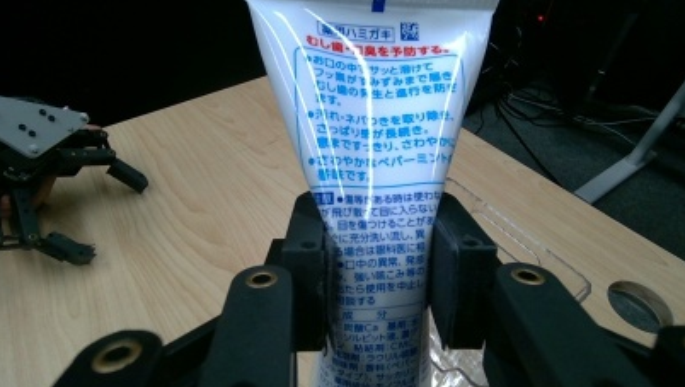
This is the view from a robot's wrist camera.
1. I'd like to know which is nearer the camera: the point at (576, 222) or the point at (402, 113).
point at (402, 113)
2. Which of the point at (384, 128) and the point at (60, 290) is the camera farther from?
point at (60, 290)
3. Estimate depth: the point at (200, 72). Answer in centimetres. No need to be exact. Leave out the unit.
85
